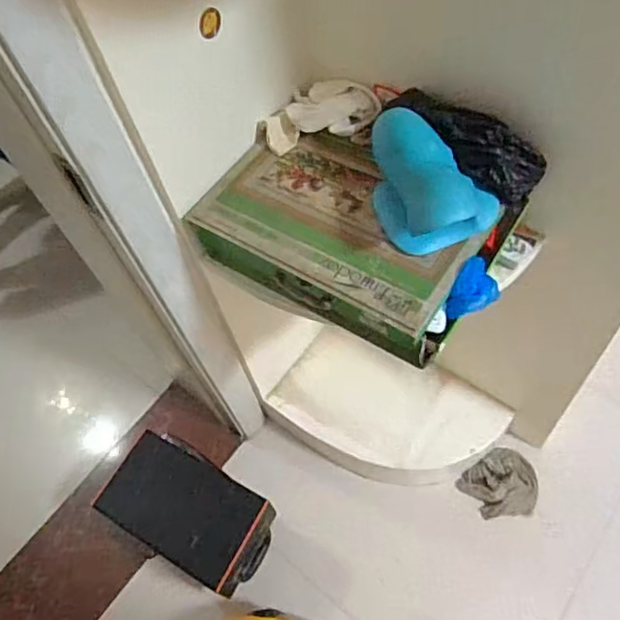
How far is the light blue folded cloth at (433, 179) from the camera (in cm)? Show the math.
Edges: (378, 115), (486, 232)
Physical size ~ 20.8 cm
Size in pixels = sqrt((486 - 378)**2 + (232 - 115)**2) = 159 px
Focal length ~ 570 px
Depth = focal length * physical size / size in pixels = 570 * 20.8 / 159 = 74.6 cm
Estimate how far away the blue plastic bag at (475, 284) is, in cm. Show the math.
Edges: (445, 313), (497, 283)
Physical size ~ 7.5 cm
Size in pixels = sqrt((497 - 445)**2 + (313 - 283)**2) = 60 px
Depth = focal length * physical size / size in pixels = 570 * 7.5 / 60 = 71.2 cm
